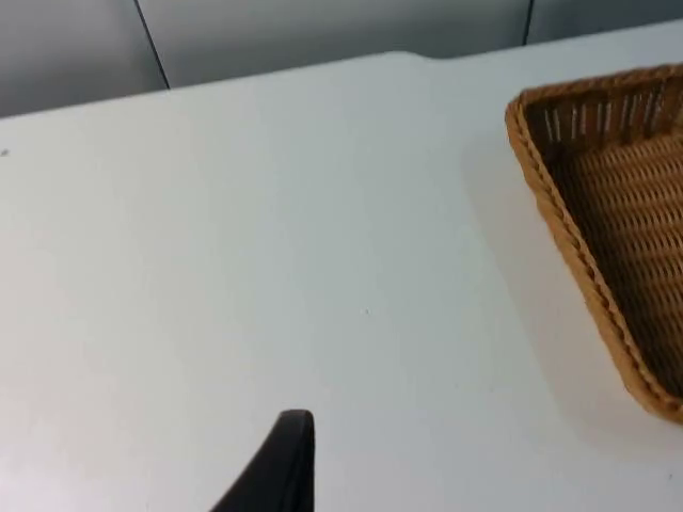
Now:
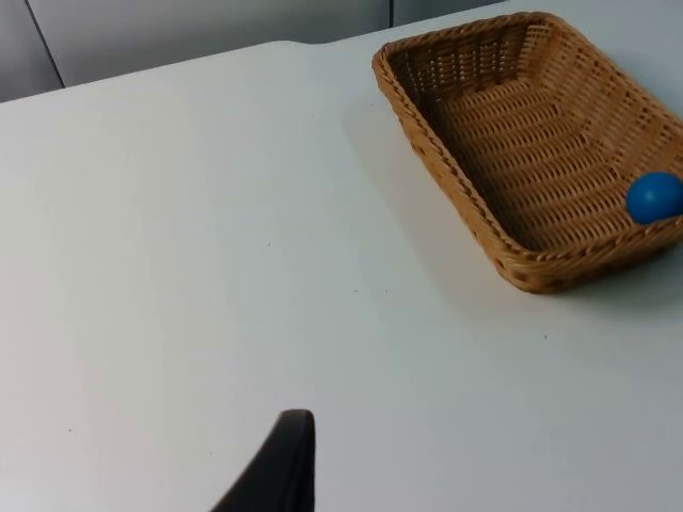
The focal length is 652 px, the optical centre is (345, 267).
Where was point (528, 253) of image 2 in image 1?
[671, 400]
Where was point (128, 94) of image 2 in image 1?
[234, 106]
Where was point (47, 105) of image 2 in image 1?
[151, 111]
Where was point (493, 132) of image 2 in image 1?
[636, 202]
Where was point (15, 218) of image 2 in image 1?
[112, 249]
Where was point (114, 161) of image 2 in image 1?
[215, 191]
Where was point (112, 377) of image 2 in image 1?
[197, 459]
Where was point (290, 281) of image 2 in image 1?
[389, 367]
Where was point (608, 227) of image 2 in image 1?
out of view
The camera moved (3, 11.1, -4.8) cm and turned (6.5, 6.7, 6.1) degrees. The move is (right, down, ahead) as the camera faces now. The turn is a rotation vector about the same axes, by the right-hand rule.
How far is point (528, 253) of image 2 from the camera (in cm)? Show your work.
Same point in image 1: (671, 400)
Lens distortion: small
Without the rotation = (671, 400) rotated by (-6.5, -6.7, -6.1) degrees = (603, 439)
Parallax in y = 439 - 253 = 186 px
Pixels from centre = 439 - 267 = 172 px
Depth = (focal length × move down - pixels from centre × move ahead) / parallax = (652 × 11.1 - 172 × (-4.8)) / 186 = (7237.2 - (-825.6)) / 186 = 8062.8 / 186 = 43.3 cm
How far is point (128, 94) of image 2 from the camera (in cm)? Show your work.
Same point in image 1: (234, 106)
Lens distortion: small
Without the rotation = (234, 106) rotated by (-6.5, -6.7, -6.1) degrees = (144, 196)
Parallax in y = 196 - 94 = 102 px
Pixels from centre = 196 - 267 = -71 px
Depth = (focal length × move down - pixels from centre × move ahead) / parallax = (652 × 11.1 - (-71) × (-4.8)) / 102 = (7237.2 - 340.8) / 102 = 6896.4 / 102 = 67.6 cm
